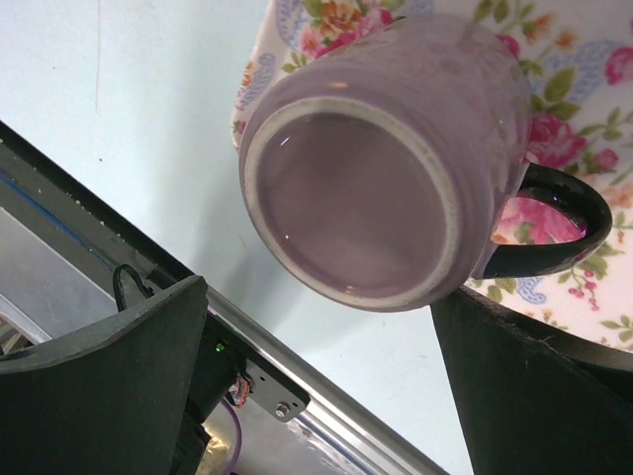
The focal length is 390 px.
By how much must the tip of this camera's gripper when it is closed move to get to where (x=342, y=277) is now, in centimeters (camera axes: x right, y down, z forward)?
(0.9, -0.4, -1.9)

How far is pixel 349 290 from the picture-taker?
0.13 m

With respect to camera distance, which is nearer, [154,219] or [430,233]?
[430,233]

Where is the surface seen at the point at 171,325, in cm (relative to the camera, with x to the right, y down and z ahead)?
(-4.4, 2.5, 11.4)

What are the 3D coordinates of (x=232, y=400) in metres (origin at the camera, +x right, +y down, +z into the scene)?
(-0.097, 0.177, 0.425)

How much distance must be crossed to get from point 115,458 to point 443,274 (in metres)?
0.09

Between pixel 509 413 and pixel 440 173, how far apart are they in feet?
0.19

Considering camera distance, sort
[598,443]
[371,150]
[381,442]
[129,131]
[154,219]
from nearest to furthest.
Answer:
[598,443] → [371,150] → [129,131] → [154,219] → [381,442]

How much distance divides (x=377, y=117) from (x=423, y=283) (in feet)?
0.17

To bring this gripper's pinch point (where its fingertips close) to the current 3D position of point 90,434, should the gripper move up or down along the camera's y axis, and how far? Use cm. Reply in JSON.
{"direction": "down", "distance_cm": 2.1}

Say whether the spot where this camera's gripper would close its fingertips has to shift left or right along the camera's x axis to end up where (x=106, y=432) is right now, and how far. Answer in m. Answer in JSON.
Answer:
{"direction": "left", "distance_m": 0.043}

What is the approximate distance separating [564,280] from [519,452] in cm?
12.8

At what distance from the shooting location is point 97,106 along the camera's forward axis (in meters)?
0.28

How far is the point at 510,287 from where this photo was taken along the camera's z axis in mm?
202

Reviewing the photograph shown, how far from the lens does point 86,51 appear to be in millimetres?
257

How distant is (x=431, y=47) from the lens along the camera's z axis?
0.12 metres

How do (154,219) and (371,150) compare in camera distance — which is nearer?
(371,150)

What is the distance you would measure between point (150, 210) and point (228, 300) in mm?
102

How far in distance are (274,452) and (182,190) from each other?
1.206ft

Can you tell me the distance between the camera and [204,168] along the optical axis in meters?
0.27

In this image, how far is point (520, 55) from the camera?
0.475 feet

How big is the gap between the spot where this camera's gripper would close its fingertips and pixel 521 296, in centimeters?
11.9

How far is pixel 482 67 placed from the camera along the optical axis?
0.395ft

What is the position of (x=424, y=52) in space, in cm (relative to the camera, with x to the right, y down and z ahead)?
(3.0, -5.3, 10.9)

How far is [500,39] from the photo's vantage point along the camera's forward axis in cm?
14.5

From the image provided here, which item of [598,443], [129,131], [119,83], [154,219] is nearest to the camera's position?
[598,443]

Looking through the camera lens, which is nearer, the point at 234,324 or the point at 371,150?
the point at 371,150
